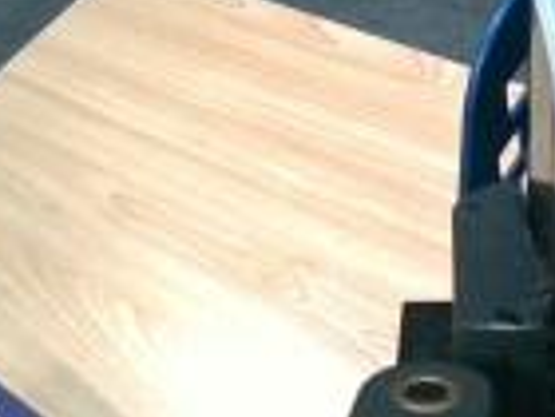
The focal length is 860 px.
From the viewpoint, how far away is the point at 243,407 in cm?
45.1

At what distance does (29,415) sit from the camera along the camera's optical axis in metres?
0.444

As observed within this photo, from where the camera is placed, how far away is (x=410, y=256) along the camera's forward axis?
47.2 cm

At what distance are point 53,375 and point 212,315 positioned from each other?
3.49 inches

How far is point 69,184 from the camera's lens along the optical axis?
1.899 feet

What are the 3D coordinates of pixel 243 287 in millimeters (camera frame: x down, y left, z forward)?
(44, 16, 494)

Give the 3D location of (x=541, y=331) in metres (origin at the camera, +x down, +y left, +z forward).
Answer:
(0.012, -0.025, 0.079)

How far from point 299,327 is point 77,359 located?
12.3cm

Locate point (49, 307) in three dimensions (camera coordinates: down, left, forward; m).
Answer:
(0.056, 0.124, 0.526)

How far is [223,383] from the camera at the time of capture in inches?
18.20

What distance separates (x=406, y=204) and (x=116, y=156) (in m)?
0.196

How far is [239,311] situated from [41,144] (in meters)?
0.203

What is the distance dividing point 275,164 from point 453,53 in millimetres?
917

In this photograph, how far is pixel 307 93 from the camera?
56.7cm

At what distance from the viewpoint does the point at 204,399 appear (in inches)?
18.15

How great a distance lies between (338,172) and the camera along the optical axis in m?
0.522

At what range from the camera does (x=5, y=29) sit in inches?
68.21

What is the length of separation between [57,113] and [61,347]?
183mm
